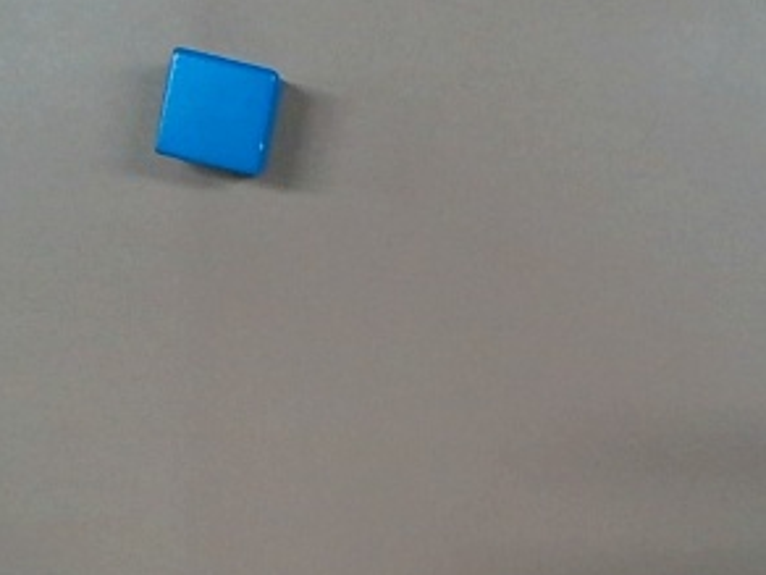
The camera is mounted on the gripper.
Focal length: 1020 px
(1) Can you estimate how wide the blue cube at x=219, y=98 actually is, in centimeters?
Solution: 5.4 centimeters
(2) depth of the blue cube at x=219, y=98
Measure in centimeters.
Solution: 47.5 centimeters
